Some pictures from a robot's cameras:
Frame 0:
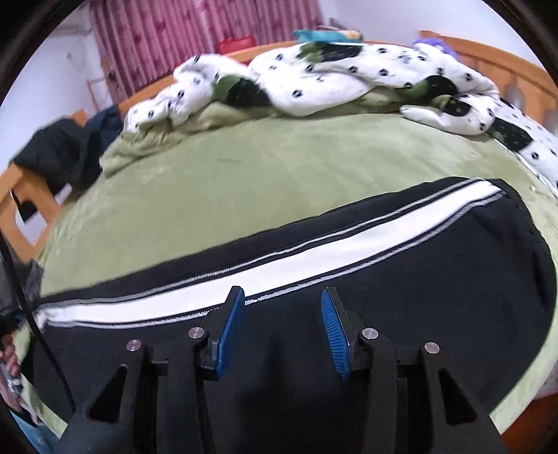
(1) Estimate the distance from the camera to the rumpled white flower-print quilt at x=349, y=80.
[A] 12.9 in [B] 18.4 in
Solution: [B] 18.4 in
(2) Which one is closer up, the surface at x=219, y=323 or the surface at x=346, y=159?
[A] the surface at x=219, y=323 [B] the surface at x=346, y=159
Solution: [A] the surface at x=219, y=323
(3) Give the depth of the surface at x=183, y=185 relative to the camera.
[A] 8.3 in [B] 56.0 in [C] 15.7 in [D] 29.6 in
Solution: [C] 15.7 in
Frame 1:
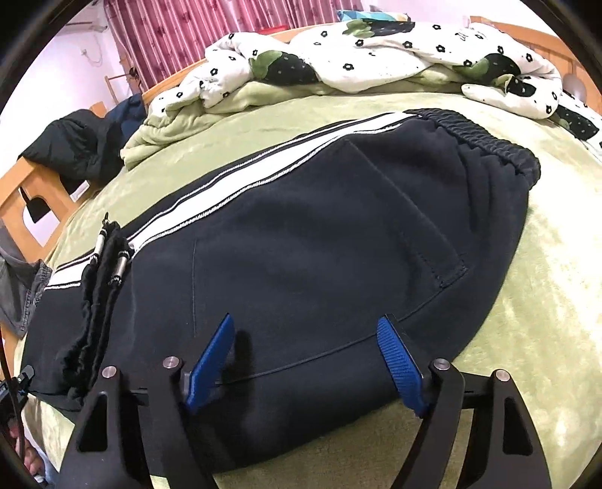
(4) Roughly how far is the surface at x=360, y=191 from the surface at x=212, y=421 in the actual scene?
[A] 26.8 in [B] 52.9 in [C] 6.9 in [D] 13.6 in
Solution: [C] 6.9 in
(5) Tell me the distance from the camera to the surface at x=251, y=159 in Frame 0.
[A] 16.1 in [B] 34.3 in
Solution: [A] 16.1 in
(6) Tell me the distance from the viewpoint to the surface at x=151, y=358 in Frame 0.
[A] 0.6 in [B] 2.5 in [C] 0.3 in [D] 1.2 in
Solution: [B] 2.5 in
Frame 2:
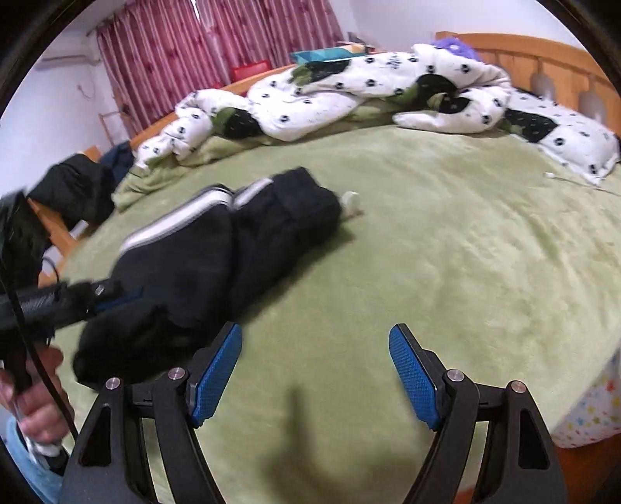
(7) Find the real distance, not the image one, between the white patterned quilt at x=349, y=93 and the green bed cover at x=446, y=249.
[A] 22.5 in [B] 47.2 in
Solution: [A] 22.5 in
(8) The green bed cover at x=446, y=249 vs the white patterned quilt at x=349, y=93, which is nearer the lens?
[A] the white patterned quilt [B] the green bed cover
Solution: [B] the green bed cover
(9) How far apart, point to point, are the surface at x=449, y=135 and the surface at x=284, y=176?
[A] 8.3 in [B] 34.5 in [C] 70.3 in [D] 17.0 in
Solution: [D] 17.0 in
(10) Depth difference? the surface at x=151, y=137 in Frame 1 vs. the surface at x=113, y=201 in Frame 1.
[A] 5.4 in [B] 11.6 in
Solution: [A] 5.4 in
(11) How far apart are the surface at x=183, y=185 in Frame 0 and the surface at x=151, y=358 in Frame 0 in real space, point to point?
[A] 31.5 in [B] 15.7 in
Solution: [B] 15.7 in
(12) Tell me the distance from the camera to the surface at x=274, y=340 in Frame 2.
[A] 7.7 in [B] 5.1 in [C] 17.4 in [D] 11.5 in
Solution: [A] 7.7 in
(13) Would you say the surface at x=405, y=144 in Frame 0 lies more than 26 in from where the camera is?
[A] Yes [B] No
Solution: [B] No
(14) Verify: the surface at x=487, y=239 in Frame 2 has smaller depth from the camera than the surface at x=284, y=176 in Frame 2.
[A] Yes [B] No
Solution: [A] Yes
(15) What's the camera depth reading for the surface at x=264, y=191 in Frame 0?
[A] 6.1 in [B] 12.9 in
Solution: [B] 12.9 in
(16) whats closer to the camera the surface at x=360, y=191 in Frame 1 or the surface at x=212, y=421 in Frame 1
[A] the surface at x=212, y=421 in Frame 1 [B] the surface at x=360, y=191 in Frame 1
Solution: [A] the surface at x=212, y=421 in Frame 1
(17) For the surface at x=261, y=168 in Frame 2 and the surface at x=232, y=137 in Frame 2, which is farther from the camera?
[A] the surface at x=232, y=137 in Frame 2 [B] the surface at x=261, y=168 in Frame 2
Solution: [A] the surface at x=232, y=137 in Frame 2
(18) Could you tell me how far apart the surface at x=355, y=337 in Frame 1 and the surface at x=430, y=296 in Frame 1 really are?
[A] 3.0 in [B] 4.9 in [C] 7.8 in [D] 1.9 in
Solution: [D] 1.9 in
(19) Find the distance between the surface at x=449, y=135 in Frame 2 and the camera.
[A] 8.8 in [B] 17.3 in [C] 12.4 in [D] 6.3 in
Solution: [B] 17.3 in
